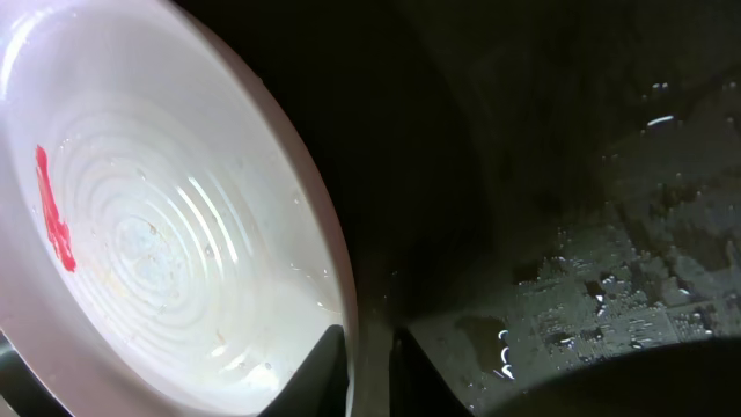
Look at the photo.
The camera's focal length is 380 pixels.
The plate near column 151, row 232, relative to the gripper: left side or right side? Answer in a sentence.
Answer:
Horizontally, the plate near column 151, row 232 is offset from the gripper to the left.
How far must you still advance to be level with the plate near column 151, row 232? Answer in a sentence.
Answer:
Along the gripper's pointing direction, the plate near column 151, row 232 lies ahead of the fingertips by 4.4 centimeters.
